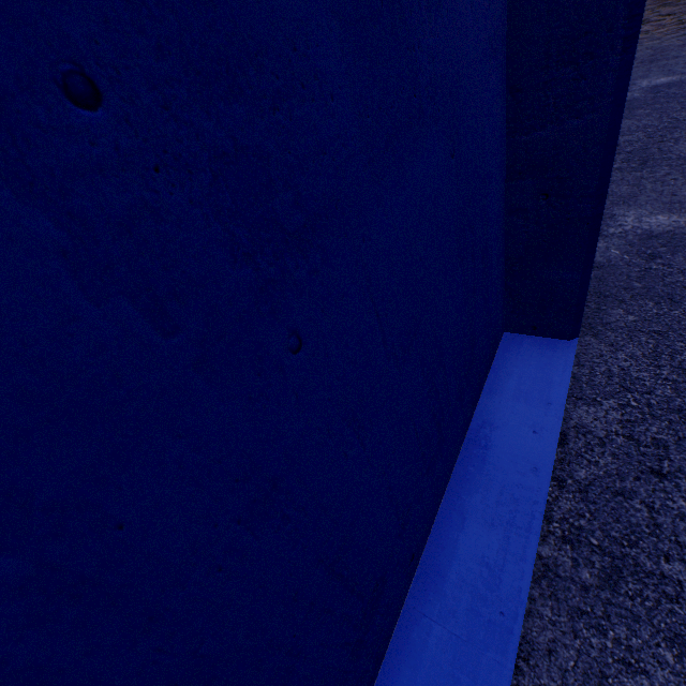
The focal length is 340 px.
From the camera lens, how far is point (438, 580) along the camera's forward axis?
5.74ft

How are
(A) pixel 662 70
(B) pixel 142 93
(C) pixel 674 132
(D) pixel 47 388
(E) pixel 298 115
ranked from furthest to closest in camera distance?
(A) pixel 662 70 → (C) pixel 674 132 → (E) pixel 298 115 → (B) pixel 142 93 → (D) pixel 47 388

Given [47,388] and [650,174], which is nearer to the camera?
[47,388]

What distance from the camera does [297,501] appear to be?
2.75ft

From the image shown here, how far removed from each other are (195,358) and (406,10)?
102 centimetres

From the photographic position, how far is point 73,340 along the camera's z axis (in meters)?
0.41

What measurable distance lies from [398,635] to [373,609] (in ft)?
1.46

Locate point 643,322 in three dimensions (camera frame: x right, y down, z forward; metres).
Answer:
(2.21, -0.15, 2.53)

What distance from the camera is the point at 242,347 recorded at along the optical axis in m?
0.62

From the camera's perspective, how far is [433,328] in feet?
4.67

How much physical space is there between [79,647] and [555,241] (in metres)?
2.56

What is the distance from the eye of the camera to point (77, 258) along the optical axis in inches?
15.8

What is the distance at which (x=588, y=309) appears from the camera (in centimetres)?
276

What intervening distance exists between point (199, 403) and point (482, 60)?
1694 millimetres

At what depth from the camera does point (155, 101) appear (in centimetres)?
44

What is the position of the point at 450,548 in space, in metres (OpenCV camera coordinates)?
(0.58, 1.10, 1.83)

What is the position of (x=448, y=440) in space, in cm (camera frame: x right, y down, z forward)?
(59, 54, 191)

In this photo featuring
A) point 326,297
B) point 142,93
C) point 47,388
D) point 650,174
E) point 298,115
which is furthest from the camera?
point 650,174

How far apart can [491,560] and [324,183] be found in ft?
6.35

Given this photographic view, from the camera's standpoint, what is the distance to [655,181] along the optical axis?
3.74 metres

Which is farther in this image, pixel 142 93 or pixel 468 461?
pixel 468 461

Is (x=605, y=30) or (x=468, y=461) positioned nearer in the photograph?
(x=605, y=30)

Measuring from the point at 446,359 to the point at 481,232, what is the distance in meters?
0.71
